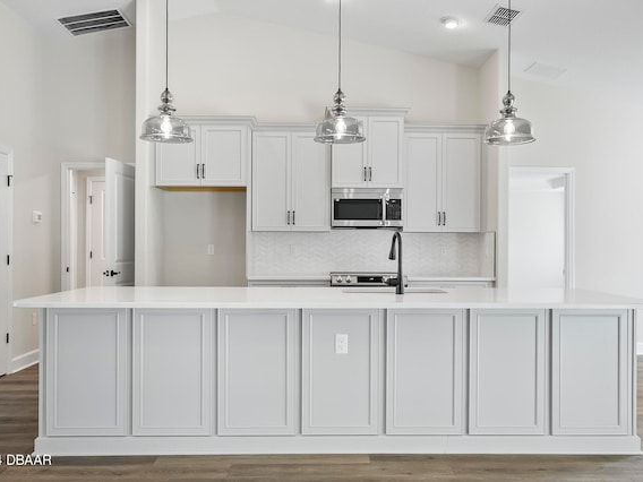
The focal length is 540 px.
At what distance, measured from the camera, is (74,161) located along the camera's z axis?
5720mm

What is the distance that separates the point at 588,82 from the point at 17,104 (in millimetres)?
5627

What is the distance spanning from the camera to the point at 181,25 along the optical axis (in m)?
5.83

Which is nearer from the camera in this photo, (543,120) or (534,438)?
(534,438)

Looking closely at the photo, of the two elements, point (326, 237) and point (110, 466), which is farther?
point (326, 237)

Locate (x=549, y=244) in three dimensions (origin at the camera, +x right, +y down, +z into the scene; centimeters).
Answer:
(437, 8, 1030)

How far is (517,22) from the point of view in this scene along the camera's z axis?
4559 millimetres

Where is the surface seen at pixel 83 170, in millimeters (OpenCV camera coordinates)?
(-2603, -773, 5876)

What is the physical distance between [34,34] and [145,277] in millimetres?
2683

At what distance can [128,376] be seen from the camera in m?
3.08

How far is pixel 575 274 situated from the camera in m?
5.81

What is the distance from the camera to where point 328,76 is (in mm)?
5855

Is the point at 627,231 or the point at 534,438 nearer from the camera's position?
the point at 534,438

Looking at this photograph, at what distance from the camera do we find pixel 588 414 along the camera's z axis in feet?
10.2

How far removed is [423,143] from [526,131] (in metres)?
2.45

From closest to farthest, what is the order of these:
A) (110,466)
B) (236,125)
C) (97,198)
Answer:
1. (110,466)
2. (236,125)
3. (97,198)

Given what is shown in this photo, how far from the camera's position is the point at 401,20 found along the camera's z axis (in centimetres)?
511

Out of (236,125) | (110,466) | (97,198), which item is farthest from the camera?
(97,198)

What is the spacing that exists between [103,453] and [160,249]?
2.87 meters

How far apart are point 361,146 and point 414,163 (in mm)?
603

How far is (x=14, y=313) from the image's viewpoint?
5104 millimetres

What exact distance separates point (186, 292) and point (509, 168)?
3736mm

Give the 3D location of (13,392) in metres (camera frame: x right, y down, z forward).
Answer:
(-2.52, 1.23, 4.39)
